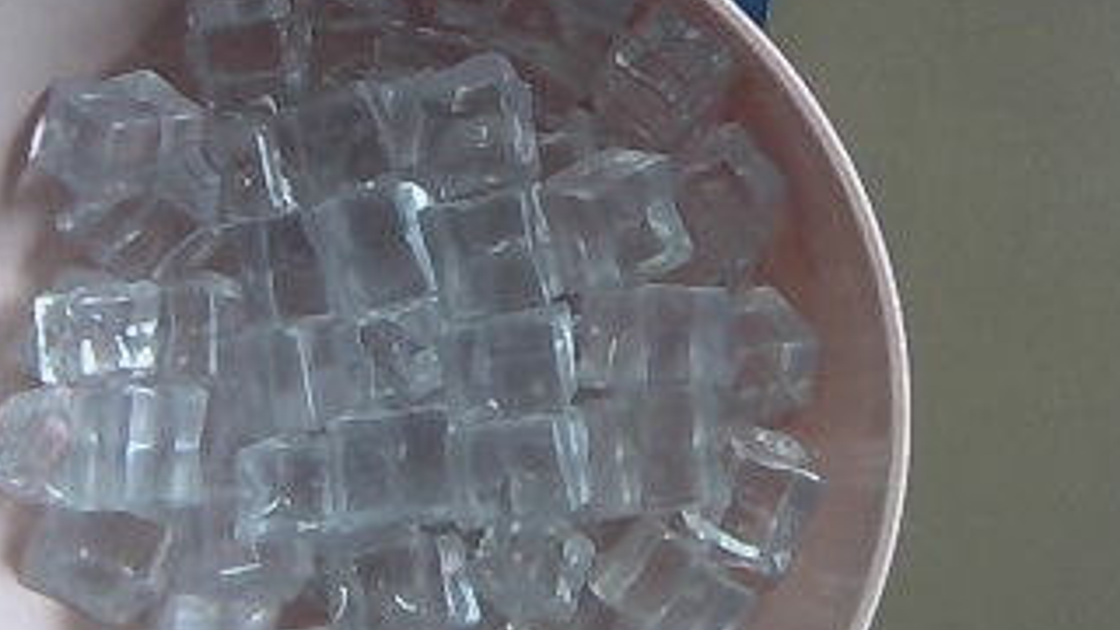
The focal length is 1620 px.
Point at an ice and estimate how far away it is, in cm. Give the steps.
Position in the image: (614, 215)
Edge pixels: (600, 152), (629, 281)
Span in the image = √((629 - 600)² + (281 - 152)²) = 132 px
Physical span ≈ 2.7 cm
Depth = focal length · physical span / span in the image = 1620 · 2.7 / 132 = 33.1 cm
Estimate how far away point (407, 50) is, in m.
0.34
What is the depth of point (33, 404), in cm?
33.5
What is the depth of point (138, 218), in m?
0.34
